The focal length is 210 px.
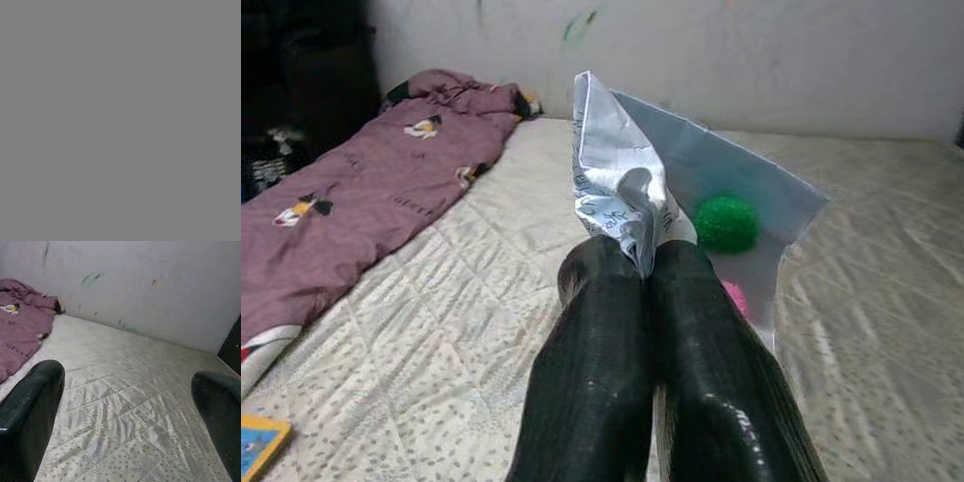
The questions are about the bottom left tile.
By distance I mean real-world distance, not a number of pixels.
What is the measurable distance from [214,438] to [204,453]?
2.124 feet

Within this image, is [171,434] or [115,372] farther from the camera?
[115,372]

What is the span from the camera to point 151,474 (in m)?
0.513

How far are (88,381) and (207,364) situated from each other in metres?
0.911

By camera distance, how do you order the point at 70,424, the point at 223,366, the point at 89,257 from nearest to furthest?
the point at 70,424 < the point at 89,257 < the point at 223,366

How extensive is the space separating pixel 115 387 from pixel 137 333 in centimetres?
77.0

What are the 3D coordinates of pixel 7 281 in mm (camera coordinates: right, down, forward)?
(-686, -485, 1219)

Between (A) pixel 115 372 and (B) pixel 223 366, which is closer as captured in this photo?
(A) pixel 115 372

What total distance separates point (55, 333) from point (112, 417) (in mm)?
615

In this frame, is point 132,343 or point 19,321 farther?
point 132,343

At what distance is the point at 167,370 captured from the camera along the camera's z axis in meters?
1.088

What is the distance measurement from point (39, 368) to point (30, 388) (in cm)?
1.7

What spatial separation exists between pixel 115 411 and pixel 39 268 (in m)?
1.059

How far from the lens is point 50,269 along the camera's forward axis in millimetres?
1256

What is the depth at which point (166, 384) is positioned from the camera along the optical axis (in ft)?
3.100

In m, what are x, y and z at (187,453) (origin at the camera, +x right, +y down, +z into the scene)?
(0.200, 0.276, 0.615)

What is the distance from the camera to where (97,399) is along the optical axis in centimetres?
70.6

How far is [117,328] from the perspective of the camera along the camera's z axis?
1.450 metres

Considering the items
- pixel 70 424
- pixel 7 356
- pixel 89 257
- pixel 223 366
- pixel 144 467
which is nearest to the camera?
pixel 144 467

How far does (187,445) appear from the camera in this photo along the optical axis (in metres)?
0.643

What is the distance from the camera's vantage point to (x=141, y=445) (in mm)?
585

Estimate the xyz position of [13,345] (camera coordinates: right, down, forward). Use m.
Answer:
(-0.426, -0.063, 0.802)

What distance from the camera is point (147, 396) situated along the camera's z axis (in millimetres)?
813
